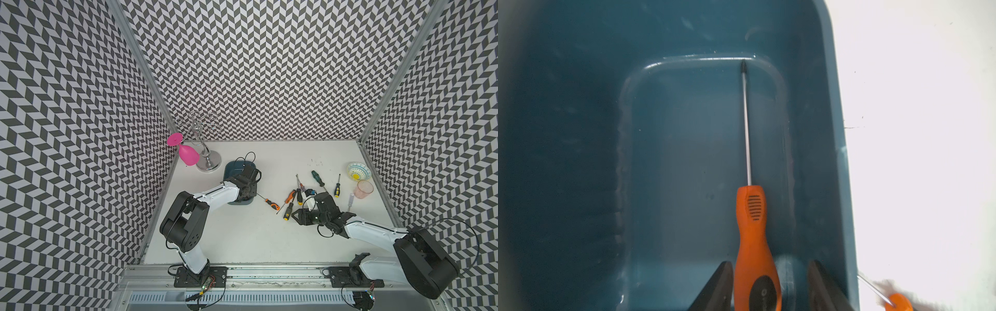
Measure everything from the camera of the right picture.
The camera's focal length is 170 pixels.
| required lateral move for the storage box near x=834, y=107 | Right |
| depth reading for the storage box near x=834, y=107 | 0.086 meters |
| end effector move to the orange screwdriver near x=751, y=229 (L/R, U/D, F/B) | Left by 0.005 meters, up by 0.005 meters, forward by 0.017 meters |
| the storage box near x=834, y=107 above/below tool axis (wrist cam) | Up by 0.073 meters |
